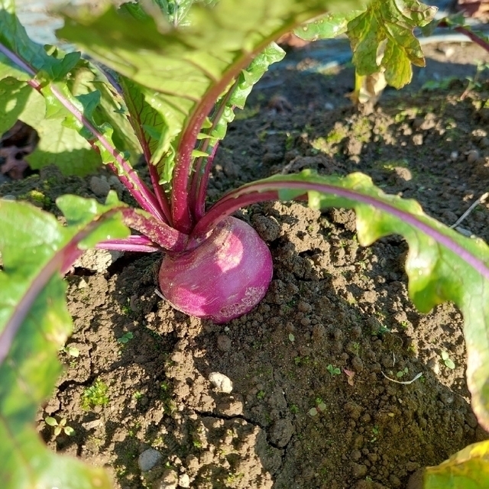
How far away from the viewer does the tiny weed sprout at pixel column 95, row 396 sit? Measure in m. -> 0.513
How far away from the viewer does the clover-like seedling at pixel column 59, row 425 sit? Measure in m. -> 0.503
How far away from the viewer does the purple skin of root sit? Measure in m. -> 0.516
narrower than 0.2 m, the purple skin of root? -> yes
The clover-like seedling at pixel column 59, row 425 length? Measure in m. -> 0.022
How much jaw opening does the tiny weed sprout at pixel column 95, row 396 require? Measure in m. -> 0.022
